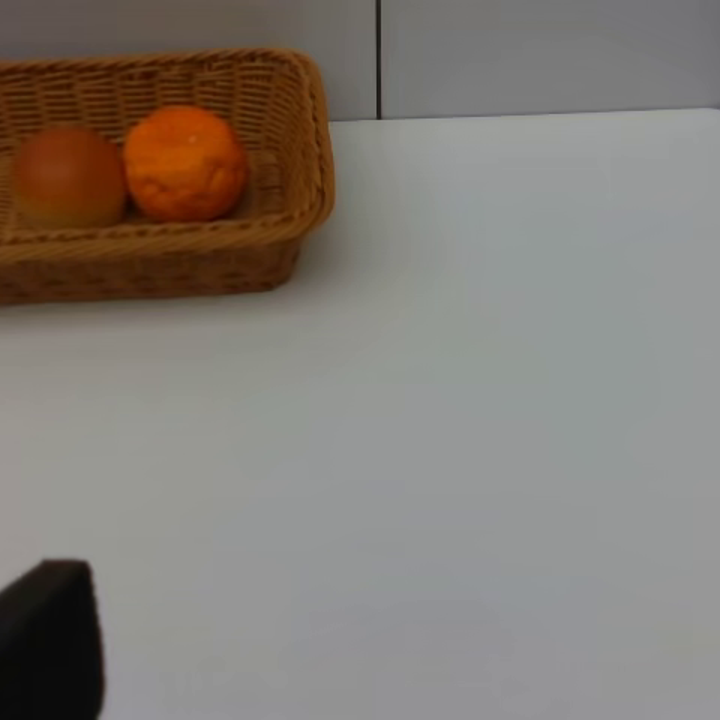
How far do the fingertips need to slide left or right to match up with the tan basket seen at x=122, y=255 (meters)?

0.149 left

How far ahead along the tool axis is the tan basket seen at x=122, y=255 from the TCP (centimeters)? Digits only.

35.8

